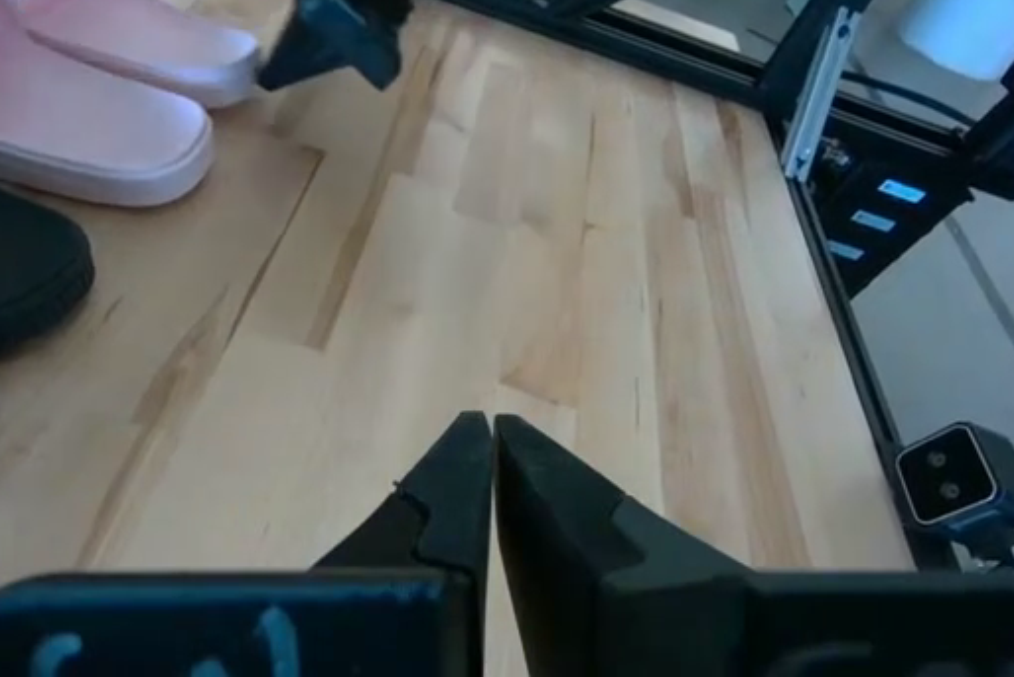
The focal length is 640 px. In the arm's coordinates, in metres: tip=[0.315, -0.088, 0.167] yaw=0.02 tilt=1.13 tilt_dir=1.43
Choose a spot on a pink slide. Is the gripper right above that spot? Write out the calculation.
Pink slide: pixel (44, 123)
Where the gripper would land: below the picture
Error right in the picture ≈ -0.181 m
Error up in the picture ≈ 0.246 m
Picture right, in the arm's axes = (cos(yaw), sin(yaw)) = (cos(0.02), sin(0.02)) = (1.000, 0.020)
Picture up, in the arm's axes = (-sin(yaw), cos(yaw)) = (-0.020, 1.000)
Move = error right × picture right + error up × picture up = -0.181 × (1.000, 0.020) + 0.246 × (-0.020, 1.000) = (-0.186, 0.242) m
Goal = tip + move = (0.315, -0.088) + (-0.186, 0.242) = (0.129, 0.154) m
Distance to move = √((-0.186)² + 0.242²) = 0.305 m
Lined up (within 0.02 m)? 0.305 ≥ 0.02, so no
